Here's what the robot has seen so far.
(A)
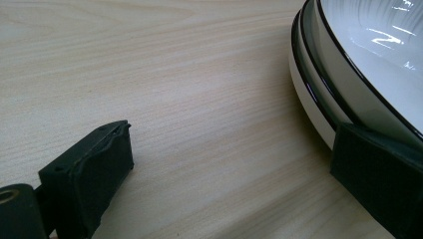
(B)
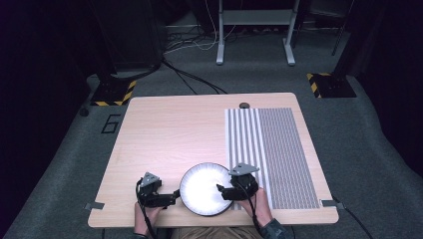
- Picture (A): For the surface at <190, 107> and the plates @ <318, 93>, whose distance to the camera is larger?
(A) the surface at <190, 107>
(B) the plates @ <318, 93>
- (A) the surface at <190, 107>
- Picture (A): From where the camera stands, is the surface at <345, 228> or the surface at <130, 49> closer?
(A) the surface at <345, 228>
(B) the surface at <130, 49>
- (A) the surface at <345, 228>
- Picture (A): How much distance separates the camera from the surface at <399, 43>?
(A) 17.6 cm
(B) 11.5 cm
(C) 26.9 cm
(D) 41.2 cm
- (A) 17.6 cm
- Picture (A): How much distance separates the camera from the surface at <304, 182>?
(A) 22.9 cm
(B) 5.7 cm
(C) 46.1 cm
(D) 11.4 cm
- (D) 11.4 cm
